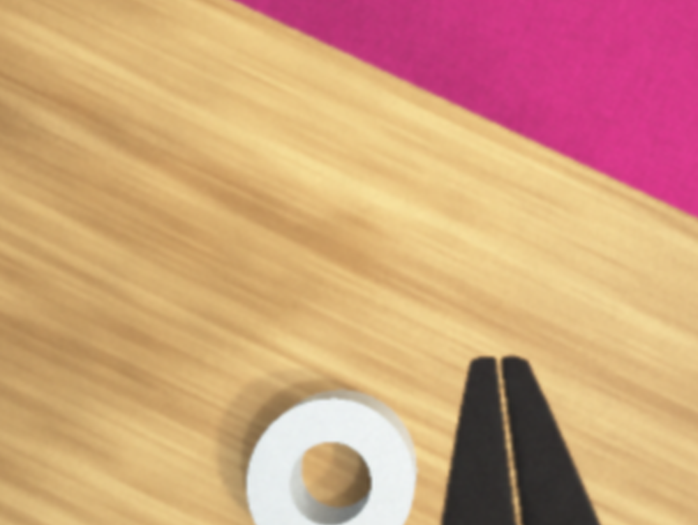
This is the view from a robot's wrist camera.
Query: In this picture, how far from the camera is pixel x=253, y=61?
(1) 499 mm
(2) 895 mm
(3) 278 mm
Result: (3)
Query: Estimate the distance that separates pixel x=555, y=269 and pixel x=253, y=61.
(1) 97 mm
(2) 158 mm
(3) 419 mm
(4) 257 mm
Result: (2)
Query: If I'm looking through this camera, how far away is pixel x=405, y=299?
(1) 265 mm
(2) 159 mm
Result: (1)
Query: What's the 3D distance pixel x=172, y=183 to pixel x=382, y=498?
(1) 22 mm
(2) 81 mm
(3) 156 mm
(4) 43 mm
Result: (3)
